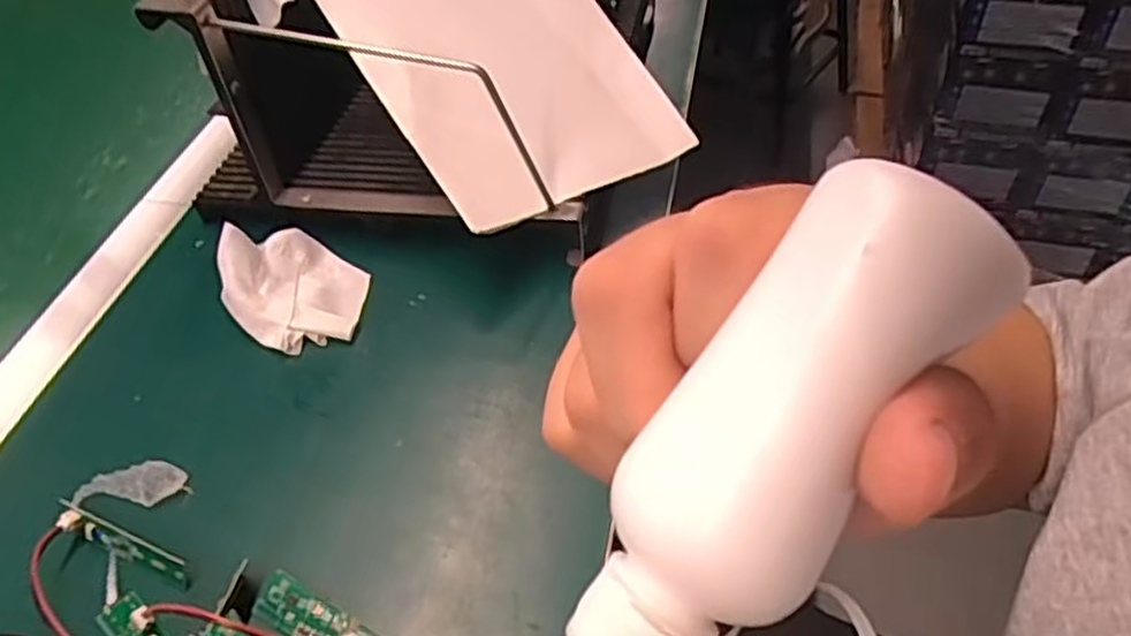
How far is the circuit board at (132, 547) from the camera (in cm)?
41.3
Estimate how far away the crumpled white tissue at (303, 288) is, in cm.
52.5
